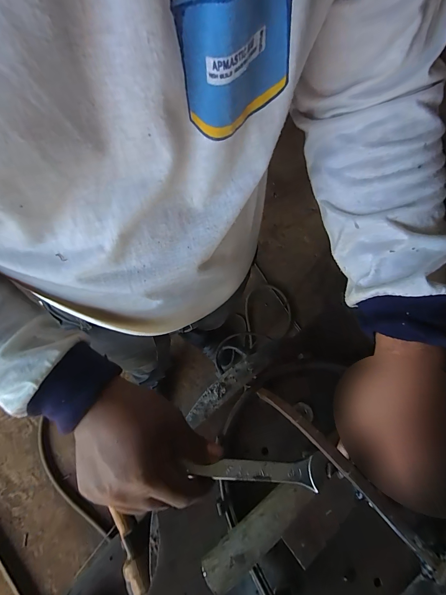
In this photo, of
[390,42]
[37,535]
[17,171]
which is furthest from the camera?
[37,535]

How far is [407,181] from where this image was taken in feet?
0.73

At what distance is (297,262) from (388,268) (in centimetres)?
122.5

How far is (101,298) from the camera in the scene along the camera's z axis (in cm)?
26.1

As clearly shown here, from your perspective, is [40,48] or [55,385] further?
[55,385]

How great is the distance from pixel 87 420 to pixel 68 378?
3.8 cm

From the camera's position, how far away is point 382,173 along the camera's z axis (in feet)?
0.74

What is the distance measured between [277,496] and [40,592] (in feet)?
3.70

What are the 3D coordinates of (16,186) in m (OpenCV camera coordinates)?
(-0.110, -0.059, 0.161)

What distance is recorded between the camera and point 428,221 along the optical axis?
0.736 ft

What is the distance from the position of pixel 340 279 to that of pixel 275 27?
1244 millimetres

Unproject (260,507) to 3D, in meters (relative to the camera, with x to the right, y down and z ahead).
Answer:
(0.035, 0.201, 0.288)

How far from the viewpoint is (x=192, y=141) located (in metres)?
0.19

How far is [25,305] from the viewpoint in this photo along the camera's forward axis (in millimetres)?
270

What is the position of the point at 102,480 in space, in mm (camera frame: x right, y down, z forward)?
(-95, 145, 239)

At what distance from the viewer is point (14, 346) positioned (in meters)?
0.24

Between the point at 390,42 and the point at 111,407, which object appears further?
the point at 111,407

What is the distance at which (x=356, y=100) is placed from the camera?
0.706 ft

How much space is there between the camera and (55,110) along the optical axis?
144 millimetres

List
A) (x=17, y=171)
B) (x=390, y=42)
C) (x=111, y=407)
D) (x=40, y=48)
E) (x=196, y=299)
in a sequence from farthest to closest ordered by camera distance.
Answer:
(x=196, y=299), (x=111, y=407), (x=390, y=42), (x=17, y=171), (x=40, y=48)

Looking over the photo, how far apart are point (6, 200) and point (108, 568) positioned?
69.6cm

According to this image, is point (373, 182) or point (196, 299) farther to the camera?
point (196, 299)

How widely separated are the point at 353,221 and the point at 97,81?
0.19 m
